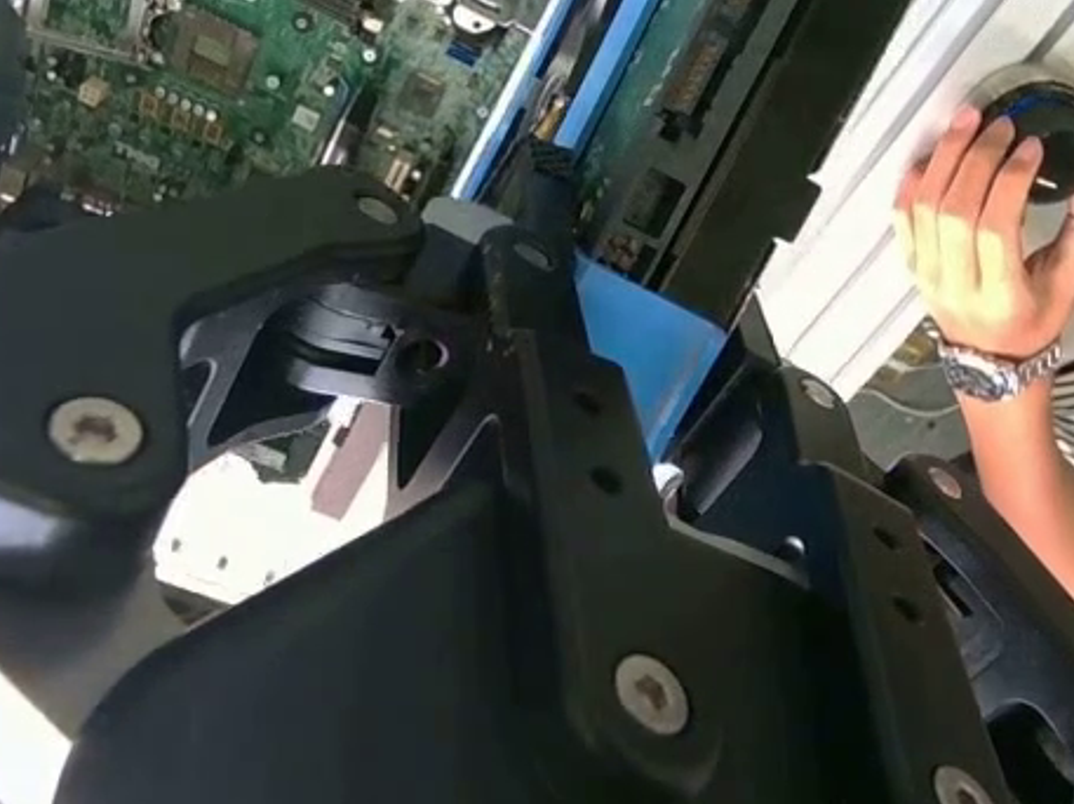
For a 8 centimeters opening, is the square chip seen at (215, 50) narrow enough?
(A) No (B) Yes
(B) Yes
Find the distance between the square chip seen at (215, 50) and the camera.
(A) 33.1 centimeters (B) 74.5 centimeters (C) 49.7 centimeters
(C) 49.7 centimeters
